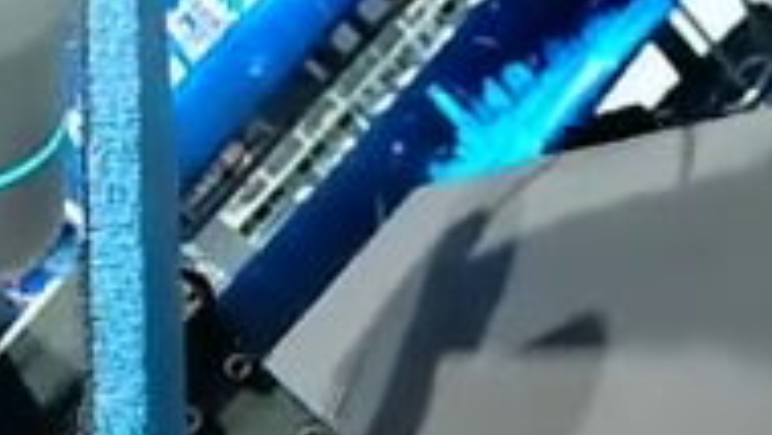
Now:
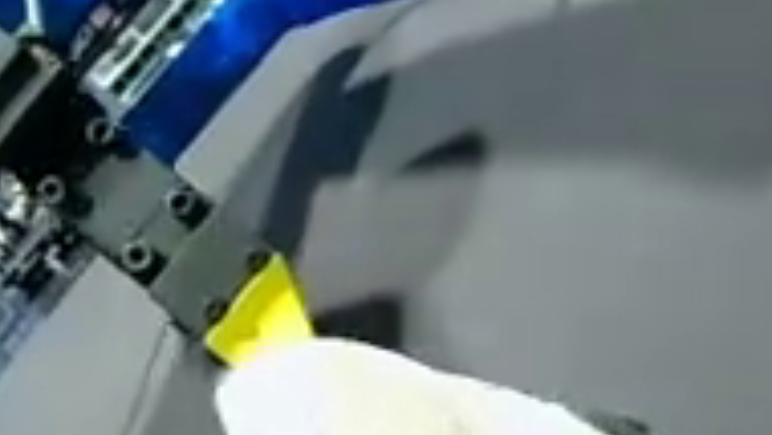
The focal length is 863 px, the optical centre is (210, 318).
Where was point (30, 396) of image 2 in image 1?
out of view
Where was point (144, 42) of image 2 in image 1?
[273, 185]
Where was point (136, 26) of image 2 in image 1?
[266, 168]
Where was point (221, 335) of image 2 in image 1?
out of view
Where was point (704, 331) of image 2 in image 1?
out of view
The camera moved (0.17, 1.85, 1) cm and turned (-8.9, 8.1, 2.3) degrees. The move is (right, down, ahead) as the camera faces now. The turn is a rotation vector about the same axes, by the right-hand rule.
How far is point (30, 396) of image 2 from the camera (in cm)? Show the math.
Same point in image 1: out of view, so can't triangulate
Depth by eye ≈ 73.2 cm
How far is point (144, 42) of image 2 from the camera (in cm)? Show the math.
Same point in image 1: (273, 185)
Lens distortion: too large to triangulate
Depth by eye ≈ 222.5 cm
